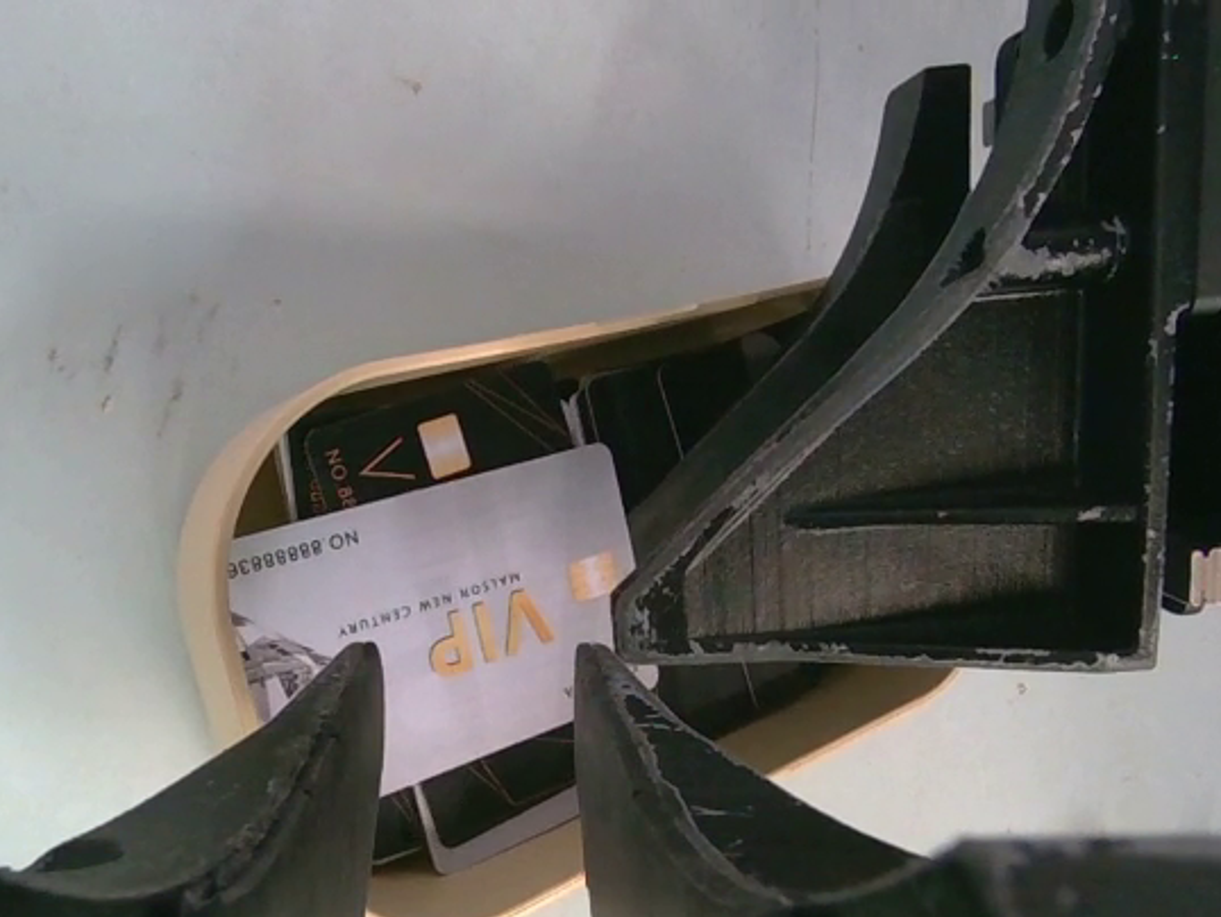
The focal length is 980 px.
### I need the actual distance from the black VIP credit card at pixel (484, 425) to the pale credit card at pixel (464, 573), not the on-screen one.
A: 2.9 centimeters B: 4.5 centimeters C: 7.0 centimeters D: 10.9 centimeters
A: 2.9 centimeters

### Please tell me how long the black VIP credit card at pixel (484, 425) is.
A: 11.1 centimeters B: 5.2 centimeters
B: 5.2 centimeters

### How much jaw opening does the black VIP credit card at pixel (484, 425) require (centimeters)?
1.6 centimeters

